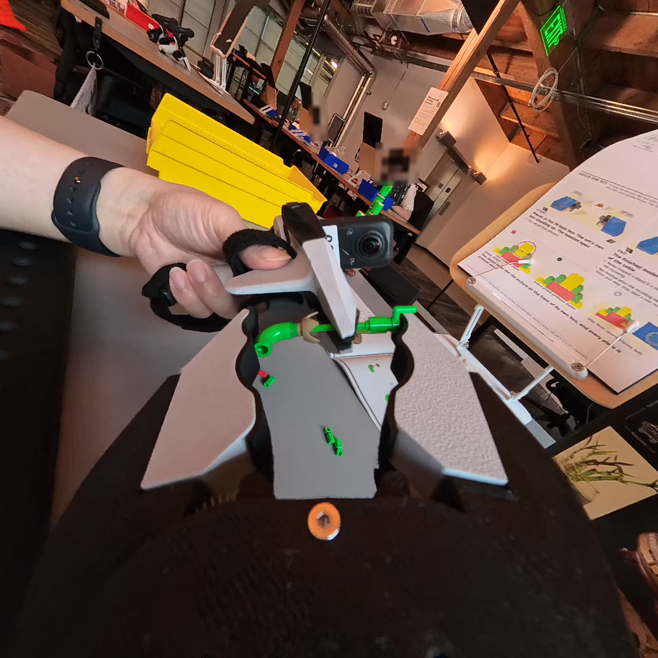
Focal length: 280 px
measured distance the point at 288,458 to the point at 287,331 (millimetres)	126
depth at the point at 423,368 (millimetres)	91
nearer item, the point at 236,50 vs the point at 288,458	point at 288,458
